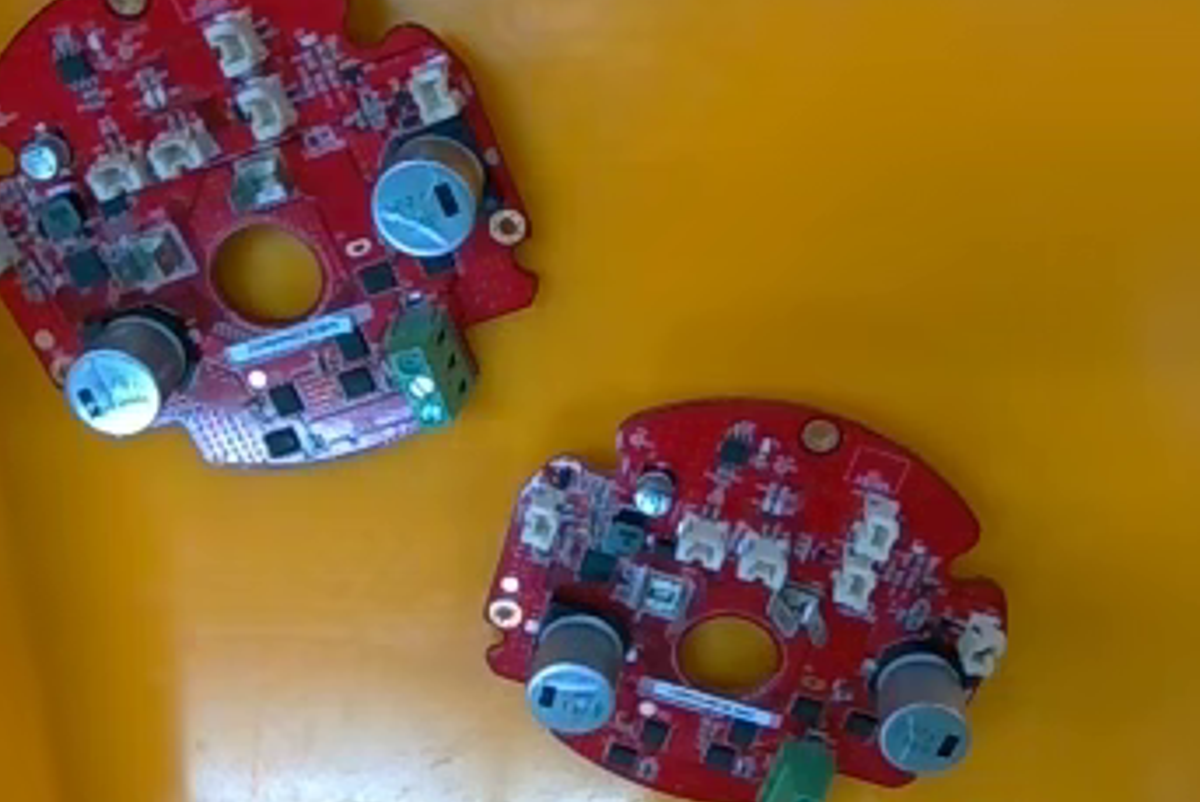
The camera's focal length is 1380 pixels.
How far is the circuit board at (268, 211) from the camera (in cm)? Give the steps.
Actual span ≈ 8.5 cm
Opposite edges: (6, 171), (511, 249)
Apparent span = sqrt((511 - 6)^2 + (249 - 171)^2) = 511 px
Depth = focal length * actual span / apparent span = 1380 * 8.5 / 511 = 23.0 cm
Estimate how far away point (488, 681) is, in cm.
26.9
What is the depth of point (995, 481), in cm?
25.2
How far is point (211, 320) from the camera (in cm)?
24.1
